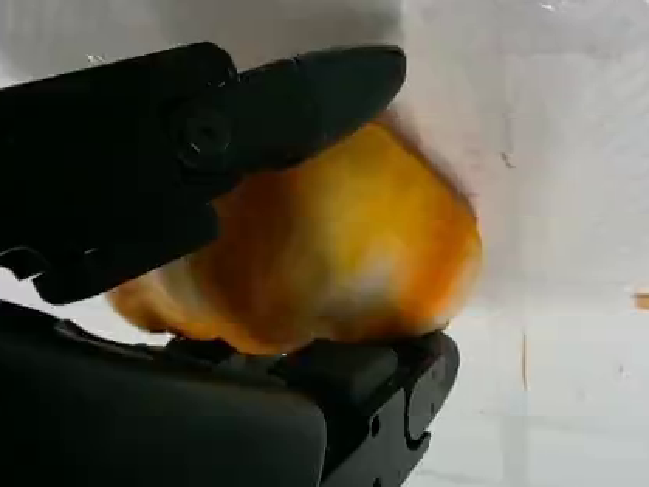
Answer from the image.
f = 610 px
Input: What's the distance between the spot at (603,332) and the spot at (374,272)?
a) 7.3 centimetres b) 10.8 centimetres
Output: b)
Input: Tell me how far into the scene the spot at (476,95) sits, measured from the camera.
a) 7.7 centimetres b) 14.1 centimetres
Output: b)
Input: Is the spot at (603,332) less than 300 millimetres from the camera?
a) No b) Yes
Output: b)
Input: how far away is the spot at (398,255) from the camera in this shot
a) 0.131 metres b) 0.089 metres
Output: a)
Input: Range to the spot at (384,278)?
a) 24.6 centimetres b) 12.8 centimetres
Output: b)
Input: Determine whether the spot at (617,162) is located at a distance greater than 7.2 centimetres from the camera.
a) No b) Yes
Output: b)
